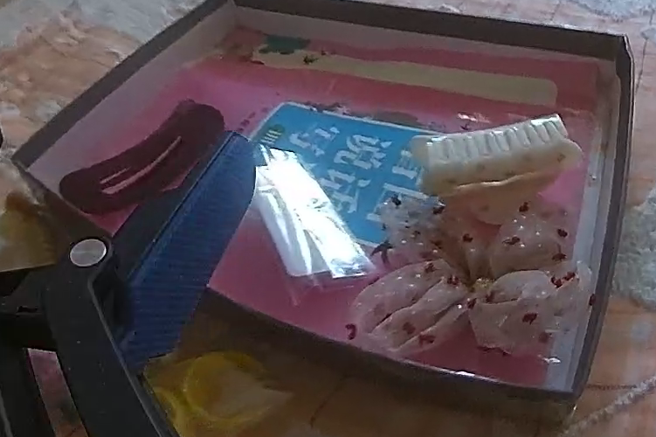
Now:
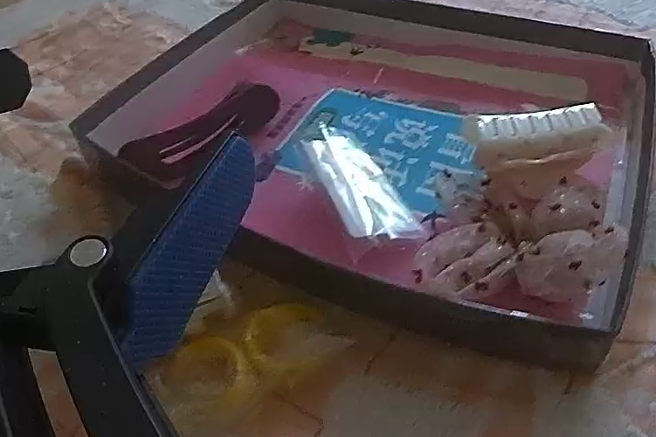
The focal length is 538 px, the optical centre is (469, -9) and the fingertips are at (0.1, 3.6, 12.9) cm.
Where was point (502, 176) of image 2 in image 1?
[458, 201]
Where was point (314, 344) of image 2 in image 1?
[251, 399]
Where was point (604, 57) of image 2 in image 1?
[575, 56]
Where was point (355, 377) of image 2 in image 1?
[299, 430]
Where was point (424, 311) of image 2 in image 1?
[366, 364]
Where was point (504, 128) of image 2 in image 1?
[456, 149]
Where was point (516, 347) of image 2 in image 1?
[471, 401]
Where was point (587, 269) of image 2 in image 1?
[544, 322]
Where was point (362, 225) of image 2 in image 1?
[301, 263]
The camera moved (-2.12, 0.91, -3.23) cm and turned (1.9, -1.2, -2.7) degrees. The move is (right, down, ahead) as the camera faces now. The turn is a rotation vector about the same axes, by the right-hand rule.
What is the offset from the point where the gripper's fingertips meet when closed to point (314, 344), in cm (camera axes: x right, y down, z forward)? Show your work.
Same point in image 1: (251, 399)
Lens distortion: too large to triangulate
Depth ≈ 16.7 cm
Right of the camera ≈ -5.9 cm
Down from the camera ≈ 13.6 cm
Offset = (right, down, depth) − fingertips = (-5.9, 13.6, 16.7) − (0.1, 3.6, 12.9) = (-6.0, 10.0, 3.8) cm
If I closed now, would that point be between the fingertips? no
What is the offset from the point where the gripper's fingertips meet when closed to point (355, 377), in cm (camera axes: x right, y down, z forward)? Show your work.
Same point in image 1: (299, 430)
Lens distortion: too large to triangulate
Depth ≈ 16.7 cm
Right of the camera ≈ -4.5 cm
Down from the camera ≈ 15.2 cm
Offset = (right, down, depth) − fingertips = (-4.5, 15.2, 16.7) − (0.1, 3.6, 12.9) = (-4.6, 11.6, 3.8) cm
If I closed now, would that point be between the fingertips? no
